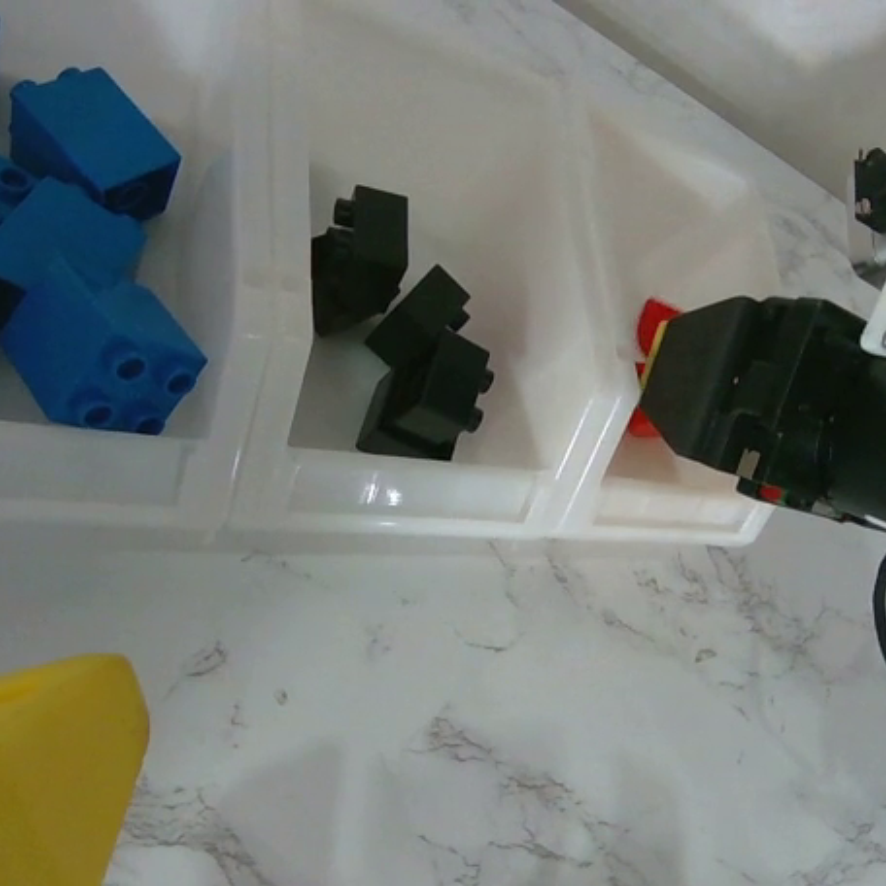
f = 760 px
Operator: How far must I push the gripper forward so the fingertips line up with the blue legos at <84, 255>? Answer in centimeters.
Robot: 15.6 cm
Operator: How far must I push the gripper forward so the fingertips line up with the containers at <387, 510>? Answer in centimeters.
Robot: 14.3 cm
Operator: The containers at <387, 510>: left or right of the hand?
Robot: left
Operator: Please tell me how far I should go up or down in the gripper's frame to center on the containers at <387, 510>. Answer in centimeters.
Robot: down: 6.5 cm
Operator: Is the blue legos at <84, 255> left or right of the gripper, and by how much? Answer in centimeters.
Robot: left: 13.3 cm
